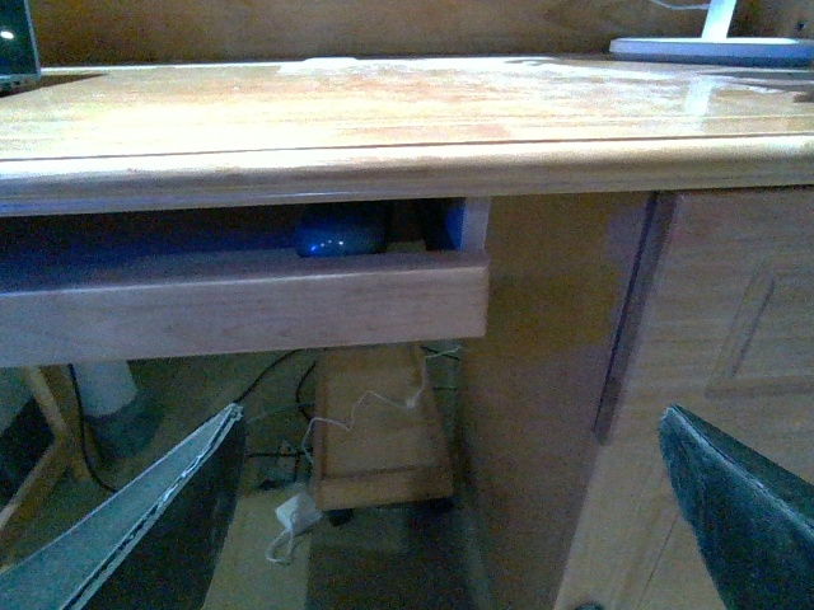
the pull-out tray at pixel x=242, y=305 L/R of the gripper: left
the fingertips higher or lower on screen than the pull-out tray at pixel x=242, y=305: lower
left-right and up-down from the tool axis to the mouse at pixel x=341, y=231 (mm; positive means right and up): [-45, -33]
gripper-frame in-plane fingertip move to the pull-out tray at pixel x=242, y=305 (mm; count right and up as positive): [-98, -65]
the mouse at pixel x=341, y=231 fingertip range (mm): 198
